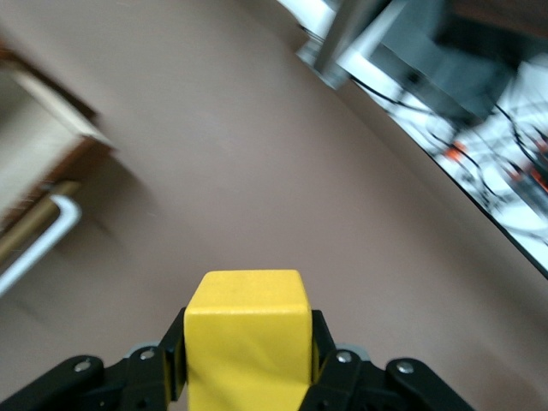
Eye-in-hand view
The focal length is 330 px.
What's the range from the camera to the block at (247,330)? That's 12.7 centimeters.
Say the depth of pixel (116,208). It's roughly 53.9 centimeters from the lens.
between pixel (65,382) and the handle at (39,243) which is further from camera That would be the handle at (39,243).
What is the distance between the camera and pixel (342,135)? Close to 58.2 centimeters.
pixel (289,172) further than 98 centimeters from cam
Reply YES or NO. NO.
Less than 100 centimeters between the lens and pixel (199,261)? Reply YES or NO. YES.
